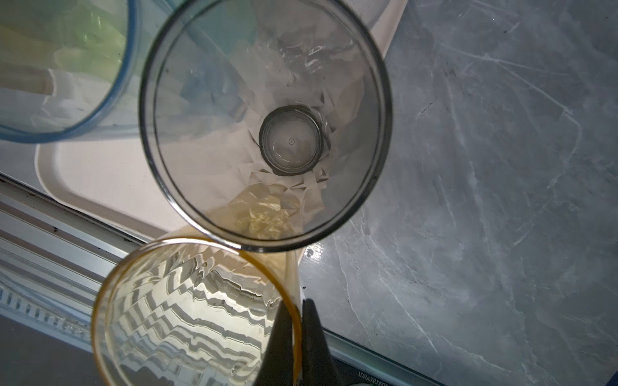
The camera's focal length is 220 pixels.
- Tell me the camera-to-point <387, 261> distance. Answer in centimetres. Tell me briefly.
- Point <387, 261> sits about 22.9cm away.
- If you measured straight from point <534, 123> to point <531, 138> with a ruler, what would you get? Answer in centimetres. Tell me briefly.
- Somewhere around 1.3cm.
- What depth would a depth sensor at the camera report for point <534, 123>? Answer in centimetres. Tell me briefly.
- Point <534, 123> sits about 20.4cm away.
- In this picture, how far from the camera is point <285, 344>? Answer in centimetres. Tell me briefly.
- I'd estimate 6.8cm.
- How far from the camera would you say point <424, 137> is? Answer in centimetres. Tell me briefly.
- Maybe 20.8cm.
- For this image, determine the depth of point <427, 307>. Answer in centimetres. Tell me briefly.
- Depth: 23.7cm.
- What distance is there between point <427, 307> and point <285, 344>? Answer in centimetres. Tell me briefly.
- roughly 23.5cm
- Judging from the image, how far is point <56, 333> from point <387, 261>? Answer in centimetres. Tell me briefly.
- 38.8cm
